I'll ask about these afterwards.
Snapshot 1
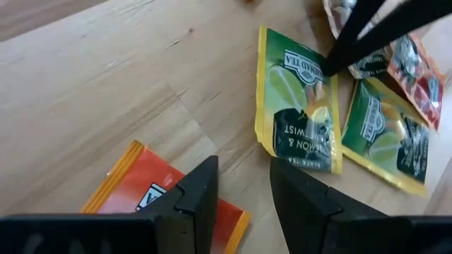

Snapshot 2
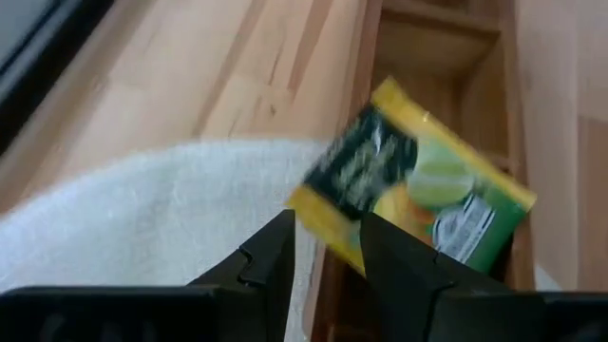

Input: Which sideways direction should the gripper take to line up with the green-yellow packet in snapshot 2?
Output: right
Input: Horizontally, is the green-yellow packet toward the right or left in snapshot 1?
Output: right
